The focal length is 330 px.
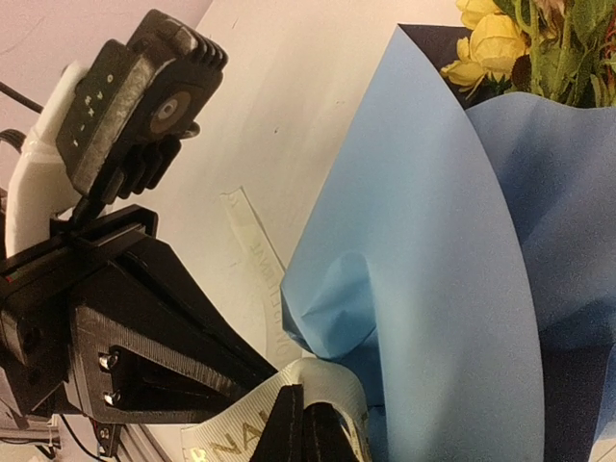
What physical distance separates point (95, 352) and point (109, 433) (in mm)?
344

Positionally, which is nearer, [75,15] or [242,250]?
[242,250]

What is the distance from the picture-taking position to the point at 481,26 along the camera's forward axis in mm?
136

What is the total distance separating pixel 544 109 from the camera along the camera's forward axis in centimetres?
9.0

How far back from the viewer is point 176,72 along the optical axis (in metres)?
0.074

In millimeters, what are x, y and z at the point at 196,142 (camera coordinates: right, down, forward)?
(-121, -103, 362)

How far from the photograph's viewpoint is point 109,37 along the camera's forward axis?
17.05 inches

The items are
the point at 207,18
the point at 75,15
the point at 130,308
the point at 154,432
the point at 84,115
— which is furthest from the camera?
the point at 207,18

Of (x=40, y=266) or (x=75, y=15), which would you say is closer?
(x=40, y=266)

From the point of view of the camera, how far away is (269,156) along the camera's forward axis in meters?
0.273

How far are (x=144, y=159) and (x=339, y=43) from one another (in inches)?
9.24

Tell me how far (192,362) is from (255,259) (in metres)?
0.160

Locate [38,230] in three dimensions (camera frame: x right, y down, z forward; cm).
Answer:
(-8.9, 0.0, 8.9)

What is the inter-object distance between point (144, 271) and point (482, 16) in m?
0.211

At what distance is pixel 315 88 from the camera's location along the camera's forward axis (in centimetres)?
26.2

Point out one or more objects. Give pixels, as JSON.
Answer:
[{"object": "paper", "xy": [433, 241]}]

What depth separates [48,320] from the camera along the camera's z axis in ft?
0.242

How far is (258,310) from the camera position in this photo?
23.5cm
